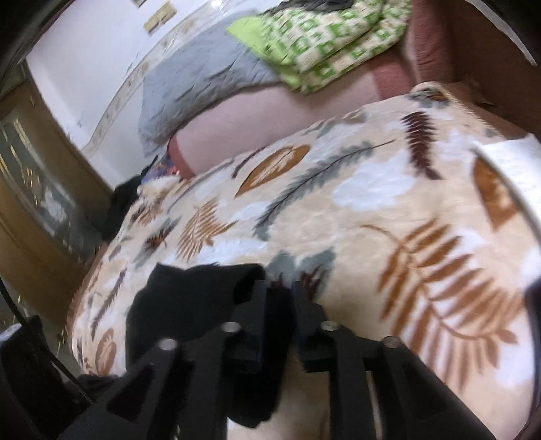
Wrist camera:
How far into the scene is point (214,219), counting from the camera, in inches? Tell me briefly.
From the lens, point (214,219) is about 14.3 in away.

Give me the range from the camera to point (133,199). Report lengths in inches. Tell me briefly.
Looking through the camera, point (133,199) is about 31.9 in away.

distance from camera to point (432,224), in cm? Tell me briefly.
Relative to the camera, point (432,224) sits at a depth of 15.9 cm.

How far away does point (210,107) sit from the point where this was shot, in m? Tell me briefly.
The camera is separated from point (210,107) by 0.525 m.

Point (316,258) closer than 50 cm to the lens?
Yes

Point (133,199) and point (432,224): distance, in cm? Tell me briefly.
The actual distance between point (133,199) and point (432,224) is close to 106.7 cm.

